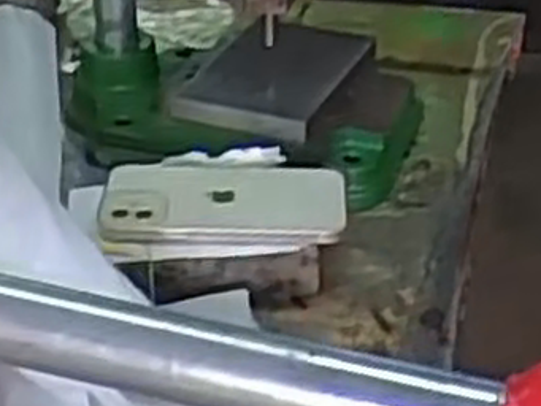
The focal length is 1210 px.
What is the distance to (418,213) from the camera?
795mm

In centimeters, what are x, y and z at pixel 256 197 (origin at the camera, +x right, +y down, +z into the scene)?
(-0.9, -0.3, 72.3)

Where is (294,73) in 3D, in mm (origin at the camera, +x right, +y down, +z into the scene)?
(17, -90, 845)

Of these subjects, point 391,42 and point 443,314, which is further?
point 391,42

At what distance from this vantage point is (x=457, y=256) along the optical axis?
29.41 inches

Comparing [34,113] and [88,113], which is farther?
[88,113]

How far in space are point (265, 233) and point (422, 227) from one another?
5.11 inches

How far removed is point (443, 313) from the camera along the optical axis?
27.72 inches

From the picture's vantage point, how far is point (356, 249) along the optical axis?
76.5 cm

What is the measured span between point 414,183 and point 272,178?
13.1 centimetres

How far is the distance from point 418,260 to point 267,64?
7.40 inches

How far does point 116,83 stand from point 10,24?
135mm

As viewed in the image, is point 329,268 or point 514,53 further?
point 514,53

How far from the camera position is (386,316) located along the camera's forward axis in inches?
27.82

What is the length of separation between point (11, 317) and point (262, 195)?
51.3 centimetres

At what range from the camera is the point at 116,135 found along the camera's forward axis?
84.1 centimetres

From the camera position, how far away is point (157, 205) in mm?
720

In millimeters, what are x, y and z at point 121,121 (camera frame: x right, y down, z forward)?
(-105, -57, 844)

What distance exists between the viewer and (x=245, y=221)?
70.3 centimetres

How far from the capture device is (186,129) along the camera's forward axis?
82.1cm

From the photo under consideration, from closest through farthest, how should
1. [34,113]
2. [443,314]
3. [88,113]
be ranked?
[443,314] → [34,113] → [88,113]

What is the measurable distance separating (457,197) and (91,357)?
603mm

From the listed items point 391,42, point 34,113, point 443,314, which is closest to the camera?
point 443,314
